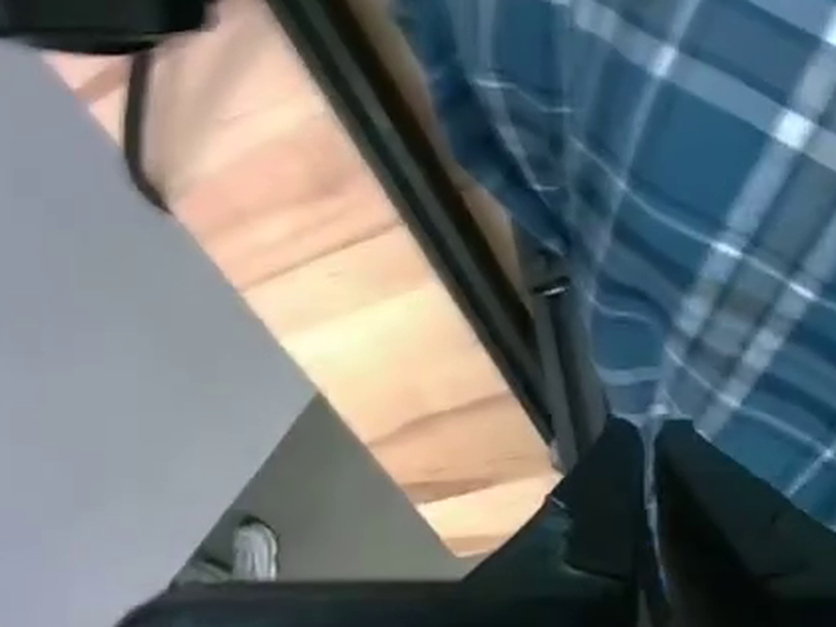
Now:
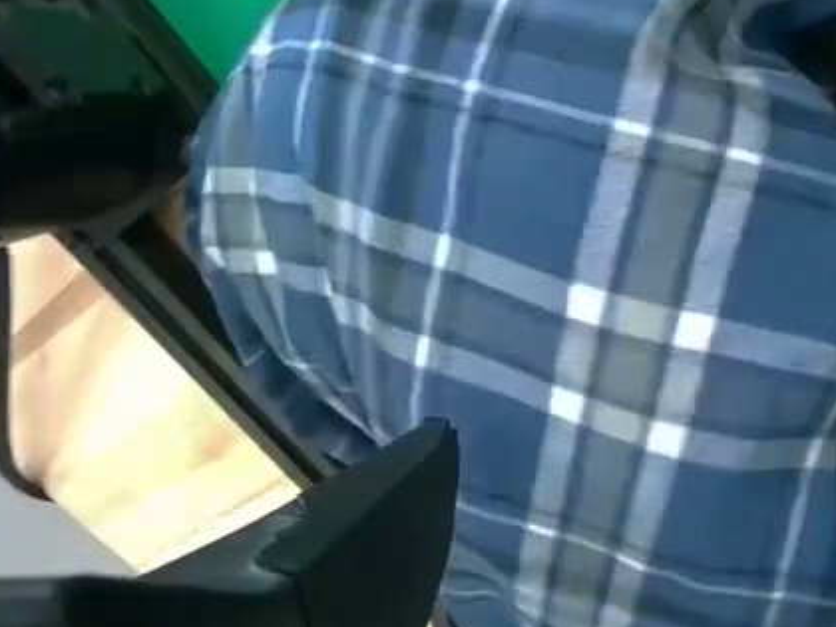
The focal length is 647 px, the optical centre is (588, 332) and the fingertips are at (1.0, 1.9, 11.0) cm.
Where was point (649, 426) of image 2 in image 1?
out of view
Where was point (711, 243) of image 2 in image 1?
out of view
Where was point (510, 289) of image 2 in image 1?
[775, 10]
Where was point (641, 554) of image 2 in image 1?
[815, 284]
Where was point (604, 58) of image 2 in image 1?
out of view
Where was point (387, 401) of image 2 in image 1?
[605, 112]
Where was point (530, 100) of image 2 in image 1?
out of view
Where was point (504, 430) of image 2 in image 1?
[724, 147]
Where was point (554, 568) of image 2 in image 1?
[727, 287]
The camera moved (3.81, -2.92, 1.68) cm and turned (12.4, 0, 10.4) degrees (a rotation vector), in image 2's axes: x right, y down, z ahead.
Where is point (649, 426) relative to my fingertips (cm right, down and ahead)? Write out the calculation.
In image 1: out of view, so can't triangulate
Depth ≈ 11.3 cm
Right of the camera = (x − centre x) × depth ÷ focal length = (649 − 588) × 11.3 ÷ 647 = 1.1 cm
Down from the camera = (y − centre y) × depth ÷ focal length = (426 − 332) × 11.3 ÷ 647 = 1.6 cm
Offset = (right, down, depth) − fingertips = (1.1, 1.6, 11.3) − (1.0, 1.9, 11.0) = (0.1, -0.3, 0.3) cm
If I closed now, would that point be between the fingertips? yes
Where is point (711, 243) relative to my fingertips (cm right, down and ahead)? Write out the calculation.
In image 1: out of view, so can't triangulate
Depth ≈ 10.6 cm
Right of the camera = (x − centre x) × depth ÷ focal length = (711 − 588) × 10.6 ÷ 647 = 2.0 cm
Down from the camera = (y − centre y) × depth ÷ focal length = (243 − 332) × 10.6 ÷ 647 = -1.5 cm
Offset = (right, down, depth) − fingertips = (2.0, -1.5, 10.6) − (1.0, 1.9, 11.0) = (1.0, -3.4, -0.4) cm
If I closed now, would that point be between the fingertips? no
